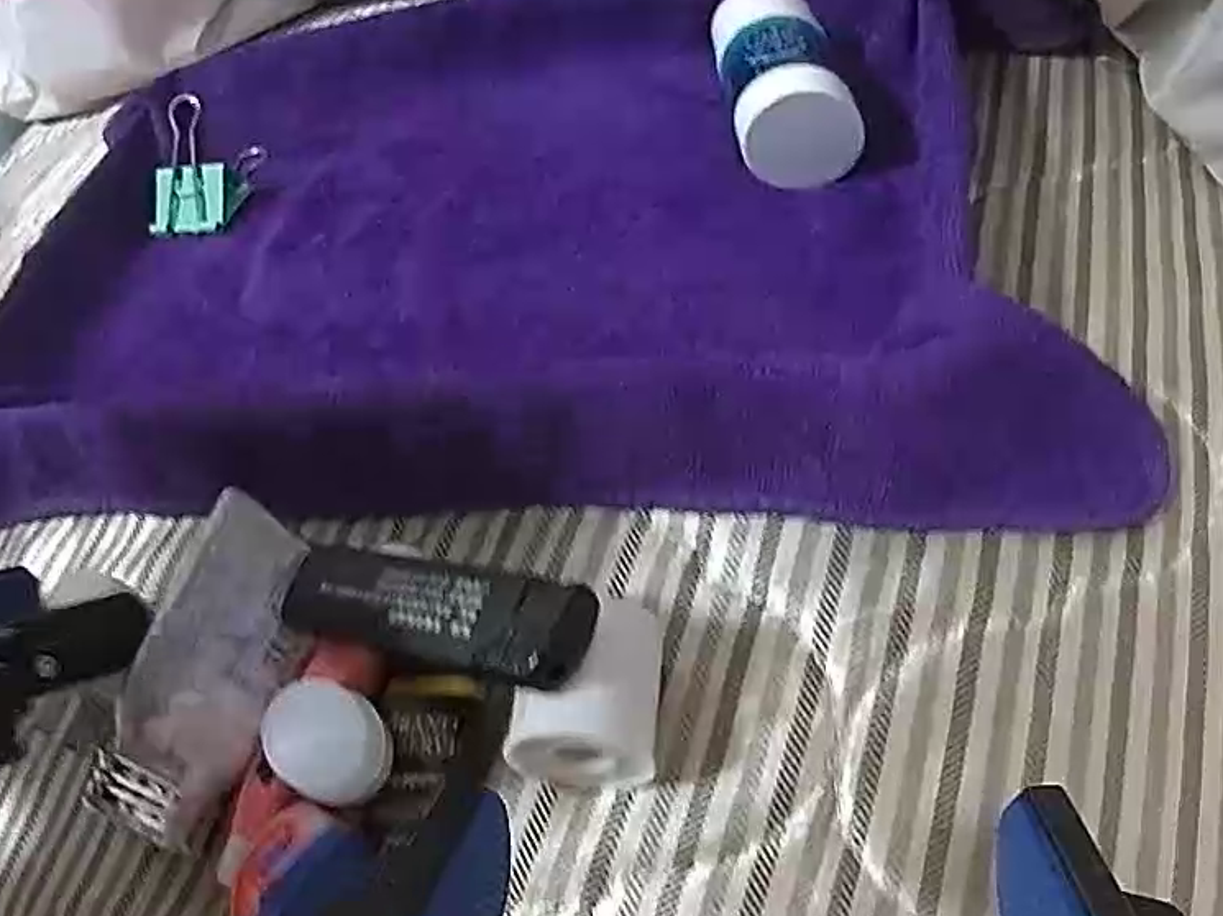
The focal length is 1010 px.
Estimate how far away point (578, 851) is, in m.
0.193
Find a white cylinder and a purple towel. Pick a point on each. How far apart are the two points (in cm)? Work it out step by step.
White cylinder: pixel (583, 734), depth ≈ 18.1 cm
Purple towel: pixel (501, 274), depth ≈ 28.5 cm
Offset across the image ≈ 12.2 cm
Depth offset = 28.5 − 18.1 = 10.4 cm
Distance = √(offset across the image² + depth offset²) = √(12.2² + 10.4²) = 16.0 cm
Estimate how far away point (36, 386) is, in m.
0.287
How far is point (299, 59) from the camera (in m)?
0.351
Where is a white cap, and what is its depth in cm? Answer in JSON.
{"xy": [327, 749], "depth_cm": 18.0}
